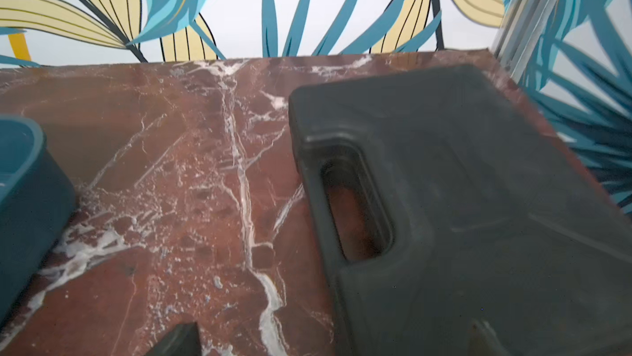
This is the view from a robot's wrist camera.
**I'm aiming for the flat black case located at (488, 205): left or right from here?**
right

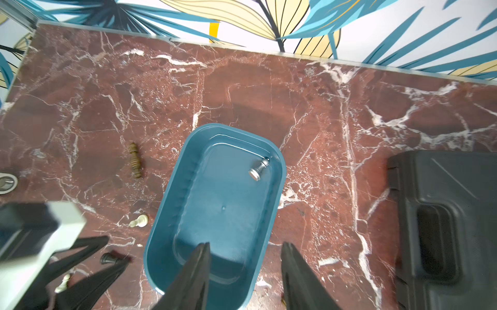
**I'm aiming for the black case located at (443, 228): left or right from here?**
right

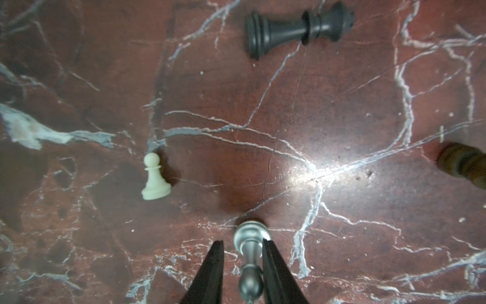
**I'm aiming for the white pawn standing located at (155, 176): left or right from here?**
left

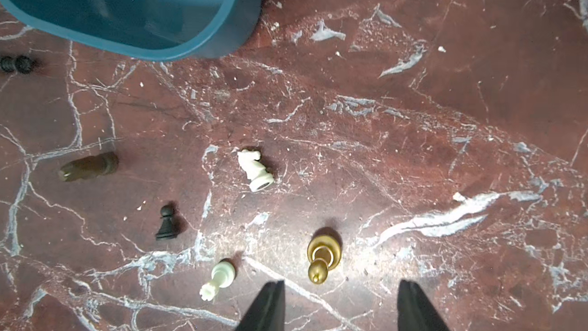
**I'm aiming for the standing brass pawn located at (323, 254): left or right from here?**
left

